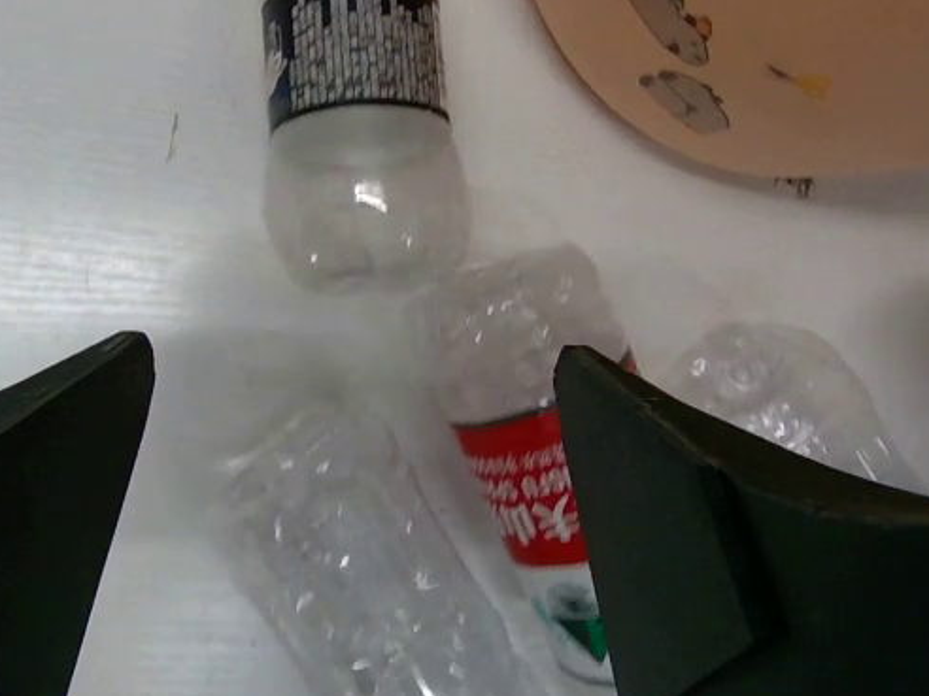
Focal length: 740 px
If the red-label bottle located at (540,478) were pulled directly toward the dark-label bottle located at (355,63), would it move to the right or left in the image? Left
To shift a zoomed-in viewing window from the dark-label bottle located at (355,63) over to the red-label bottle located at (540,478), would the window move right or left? Right
